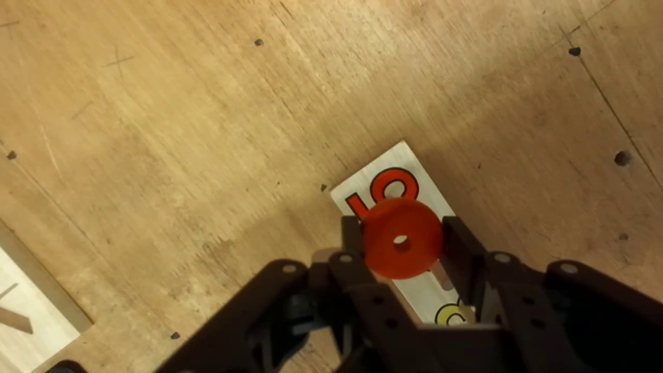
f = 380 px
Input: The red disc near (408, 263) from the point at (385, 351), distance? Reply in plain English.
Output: The distance is about 8.9 cm.
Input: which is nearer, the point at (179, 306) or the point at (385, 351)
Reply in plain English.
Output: The point at (385, 351) is closer.
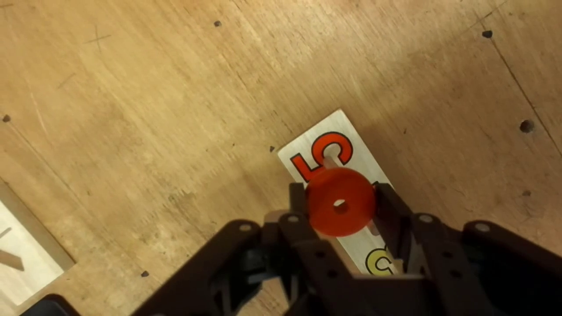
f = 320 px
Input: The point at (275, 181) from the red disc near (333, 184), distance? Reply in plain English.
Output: The distance is about 8.5 cm.
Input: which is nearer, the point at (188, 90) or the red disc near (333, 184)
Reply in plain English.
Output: The red disc near (333, 184) is closer.
